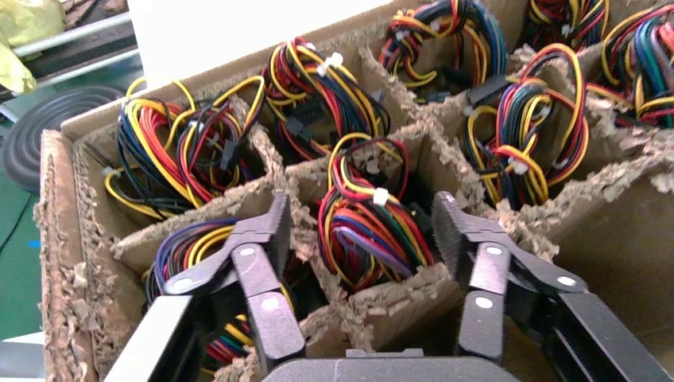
Of the point at x=541, y=208 and the point at x=67, y=258, the one farther from the camera is the point at x=541, y=208.
Given the point at x=227, y=149 and the point at x=304, y=251, the farther one from the lens is the point at x=227, y=149.
Ranking the point at x=242, y=202 and the point at x=38, y=69 by depth, the farther comes out as the point at x=38, y=69.
A string stretched from the point at x=304, y=251 to the point at x=541, y=208 would measure 11.8 centimetres.
Relative to the camera, the point at x=147, y=364 sits at a depth of 7.1 centimetres.
The estimated distance from the point at x=147, y=364 to the point at x=242, y=202 is 11.6 centimetres.
